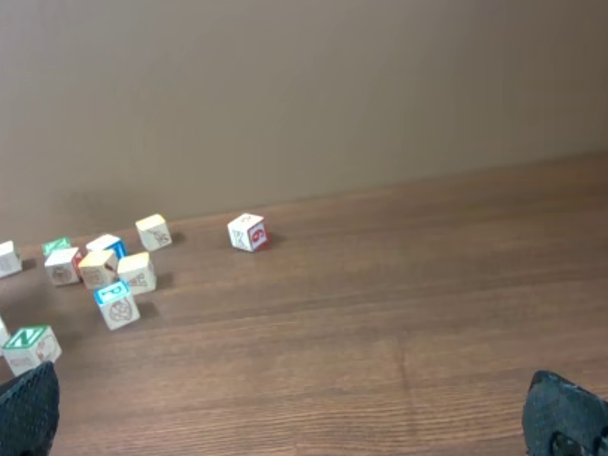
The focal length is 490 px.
Query: Left or right of the gripper: the cube at (33, 349)?
Result: left
Query: Is the gripper going to be short of the cube at (33, 349) even after moving 60 cm in the direction it points? Reply YES or NO.
Result: NO
